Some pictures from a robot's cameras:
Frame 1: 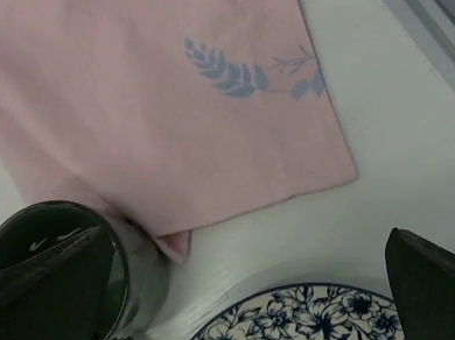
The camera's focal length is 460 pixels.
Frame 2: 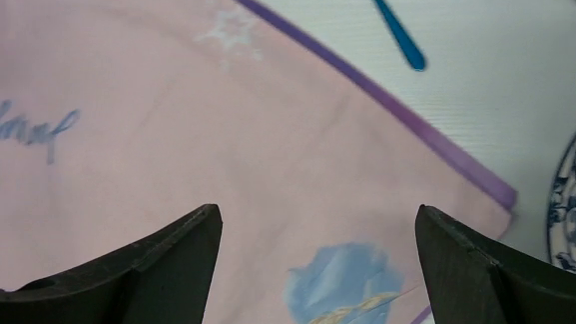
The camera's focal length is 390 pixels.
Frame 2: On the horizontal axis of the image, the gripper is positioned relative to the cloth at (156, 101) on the right.
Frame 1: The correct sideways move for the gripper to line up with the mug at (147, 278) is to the left.
